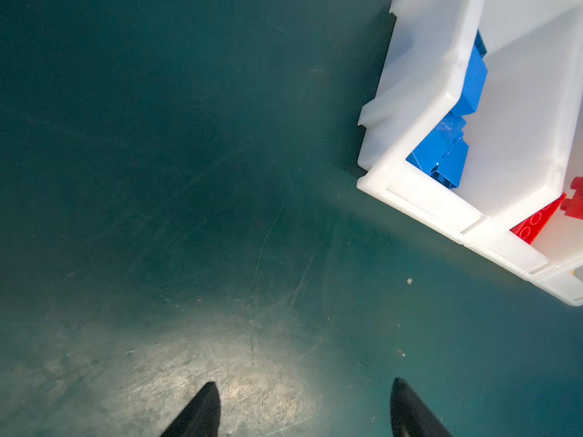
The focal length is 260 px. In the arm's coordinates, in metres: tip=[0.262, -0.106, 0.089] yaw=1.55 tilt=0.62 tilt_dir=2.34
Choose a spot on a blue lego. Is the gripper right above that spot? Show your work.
Blue lego: at (438, 155)
Where the gripper would land: (246, 314)
Error right in the image ≈ 0.132 m
Error up in the image ≈ 0.100 m
Image right, in the arm's axes = (cos(yaw), sin(yaw)) = (cos(1.55), sin(1.55)) = (0.021, 1.000)
Image up, in the arm's axes = (-sin(yaw), cos(yaw)) = (-1.000, 0.021)
Move = error right * image right + error up * image up = 0.132 * (0.021, 1.000) + 0.100 * (-1.000, 0.021) = (-0.097, 0.134) m
Goal = tip + move = (0.262, -0.106) + (-0.097, 0.134) = (0.165, 0.028) m
Length of the move = sqrt((-0.097)^2 + 0.134^2) = 0.165 m
Lined up (within 0.02 m)? 0.165 >= 0.02, so no
